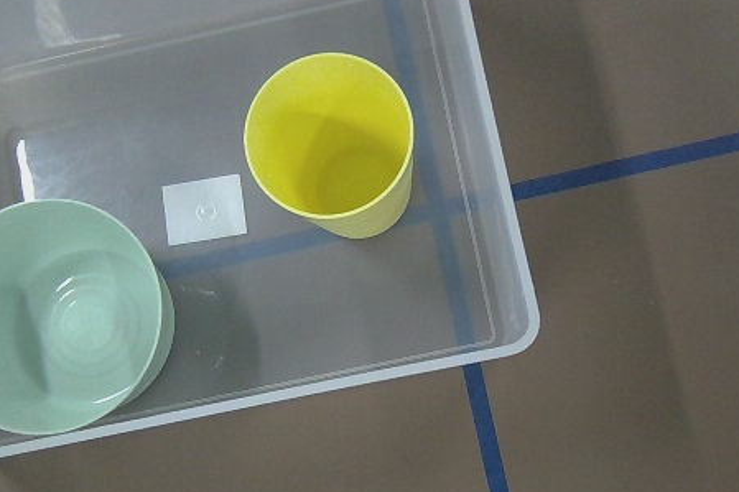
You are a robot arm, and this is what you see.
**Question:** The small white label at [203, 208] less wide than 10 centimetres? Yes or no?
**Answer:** Yes

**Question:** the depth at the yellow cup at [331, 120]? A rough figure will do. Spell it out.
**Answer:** Thirty-nine centimetres

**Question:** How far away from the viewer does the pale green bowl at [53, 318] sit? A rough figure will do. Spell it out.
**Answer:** Forty-two centimetres

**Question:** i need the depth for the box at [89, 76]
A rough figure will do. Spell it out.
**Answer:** Forty-four centimetres

